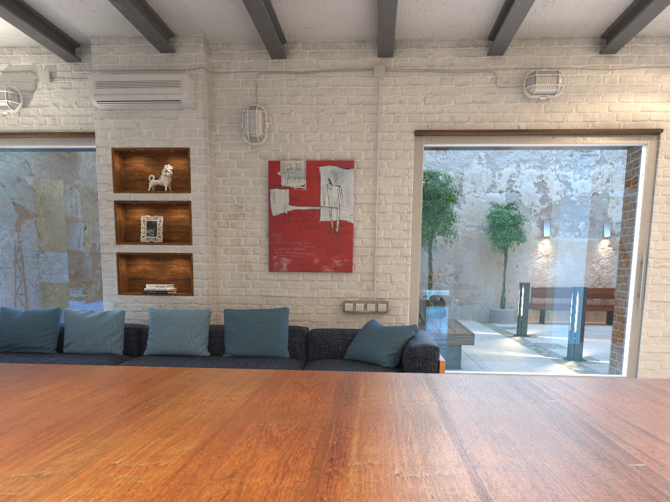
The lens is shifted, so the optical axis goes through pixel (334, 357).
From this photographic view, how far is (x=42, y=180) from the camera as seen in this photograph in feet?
17.2

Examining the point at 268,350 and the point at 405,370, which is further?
the point at 268,350

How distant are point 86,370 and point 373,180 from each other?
163 inches

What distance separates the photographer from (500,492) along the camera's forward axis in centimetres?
56

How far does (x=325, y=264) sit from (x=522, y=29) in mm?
2431

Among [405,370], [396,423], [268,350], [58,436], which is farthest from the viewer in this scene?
[268,350]

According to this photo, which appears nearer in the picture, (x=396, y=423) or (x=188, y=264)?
(x=396, y=423)

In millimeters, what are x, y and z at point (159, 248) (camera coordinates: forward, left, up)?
(4977, 1533, 948)

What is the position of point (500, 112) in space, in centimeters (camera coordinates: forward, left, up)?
(477, -138, 205)

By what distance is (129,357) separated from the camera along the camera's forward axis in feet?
15.6

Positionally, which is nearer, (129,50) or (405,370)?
(405,370)

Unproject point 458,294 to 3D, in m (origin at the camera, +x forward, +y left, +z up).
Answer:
(5.12, -1.11, 0.56)

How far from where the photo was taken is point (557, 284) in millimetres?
5040

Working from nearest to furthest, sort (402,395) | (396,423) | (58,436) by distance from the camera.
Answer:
(58,436) < (396,423) < (402,395)

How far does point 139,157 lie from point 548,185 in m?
3.58

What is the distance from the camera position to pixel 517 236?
5004 mm

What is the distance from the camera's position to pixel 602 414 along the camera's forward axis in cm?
87

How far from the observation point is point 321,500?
0.54 metres

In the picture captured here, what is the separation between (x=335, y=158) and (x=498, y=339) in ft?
7.07

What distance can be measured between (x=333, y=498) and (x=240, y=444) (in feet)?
0.66

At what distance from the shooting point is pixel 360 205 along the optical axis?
497 cm

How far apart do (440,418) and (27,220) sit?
5557mm

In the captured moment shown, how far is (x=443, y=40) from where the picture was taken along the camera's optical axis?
4.72 m
